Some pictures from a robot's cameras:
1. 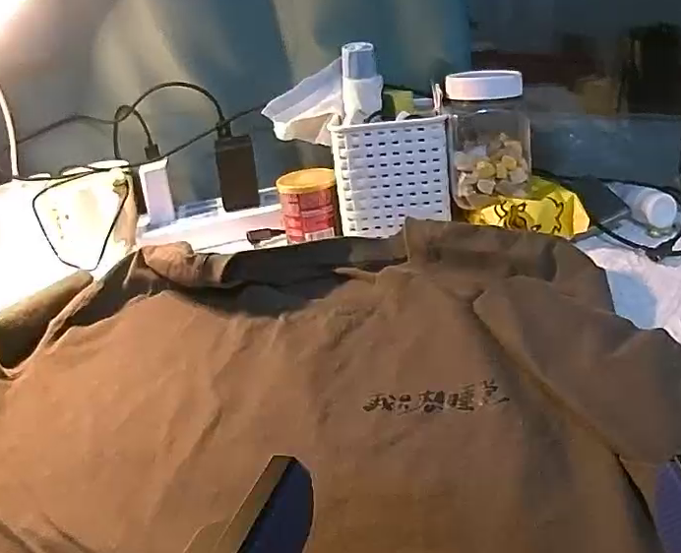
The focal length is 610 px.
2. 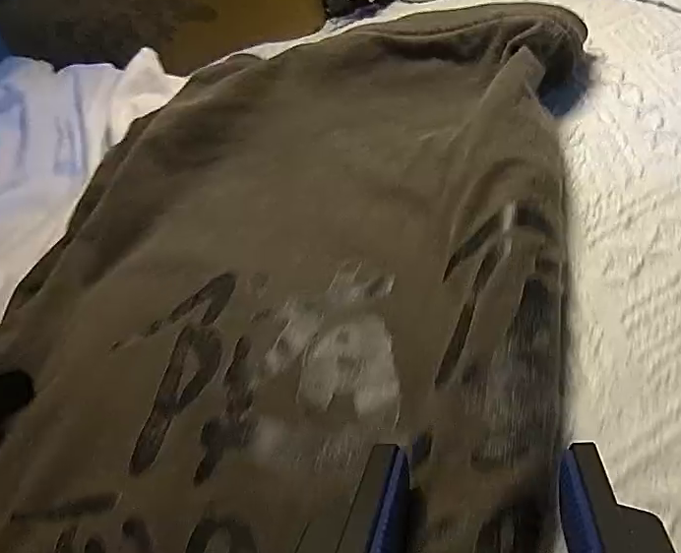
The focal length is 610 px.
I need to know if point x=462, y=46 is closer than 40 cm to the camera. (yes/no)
Yes
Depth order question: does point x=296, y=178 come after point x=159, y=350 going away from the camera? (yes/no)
Yes
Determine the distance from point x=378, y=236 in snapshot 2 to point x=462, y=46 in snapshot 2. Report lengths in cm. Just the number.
9.4
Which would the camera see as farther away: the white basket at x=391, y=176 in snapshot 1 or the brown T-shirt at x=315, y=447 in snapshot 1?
white basket
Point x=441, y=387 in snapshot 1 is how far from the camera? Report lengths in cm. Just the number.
33.6
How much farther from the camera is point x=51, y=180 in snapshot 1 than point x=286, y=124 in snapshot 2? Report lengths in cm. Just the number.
35.2
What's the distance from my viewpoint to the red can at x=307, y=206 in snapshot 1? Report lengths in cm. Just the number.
53.7
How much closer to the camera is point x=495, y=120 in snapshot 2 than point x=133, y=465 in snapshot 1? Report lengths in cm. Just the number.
13.1
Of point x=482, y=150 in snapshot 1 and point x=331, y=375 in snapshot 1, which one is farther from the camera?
point x=482, y=150 in snapshot 1
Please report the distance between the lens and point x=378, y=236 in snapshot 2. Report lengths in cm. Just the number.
18.4
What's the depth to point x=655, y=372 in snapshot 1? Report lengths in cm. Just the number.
28.1
